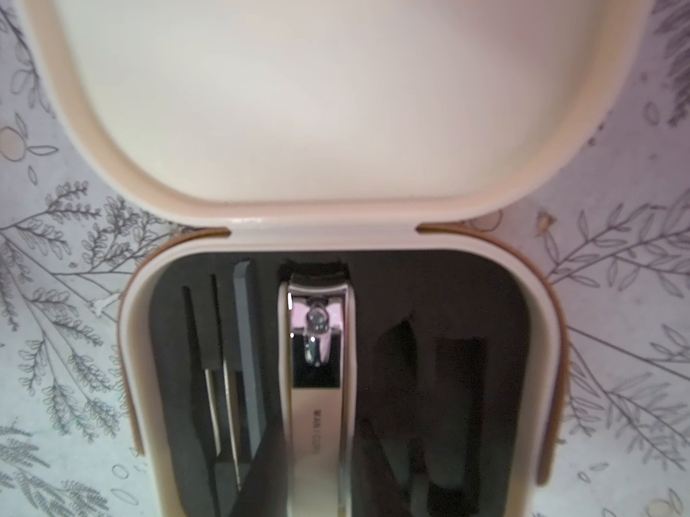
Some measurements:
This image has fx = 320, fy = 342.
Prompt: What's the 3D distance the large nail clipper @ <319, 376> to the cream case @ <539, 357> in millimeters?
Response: About 62 mm.

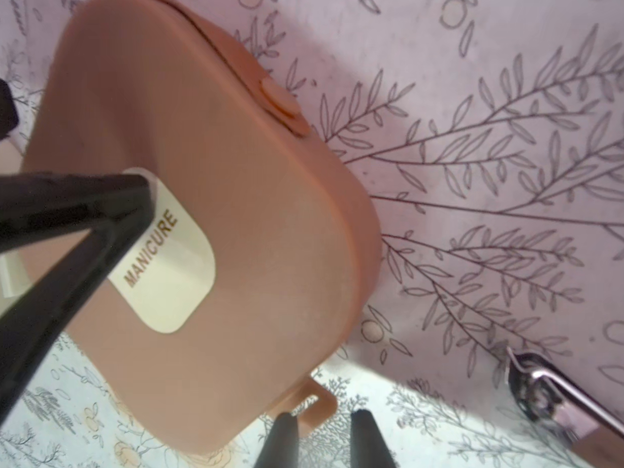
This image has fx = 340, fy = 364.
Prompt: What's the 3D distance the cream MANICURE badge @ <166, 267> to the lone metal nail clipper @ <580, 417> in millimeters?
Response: About 113 mm.

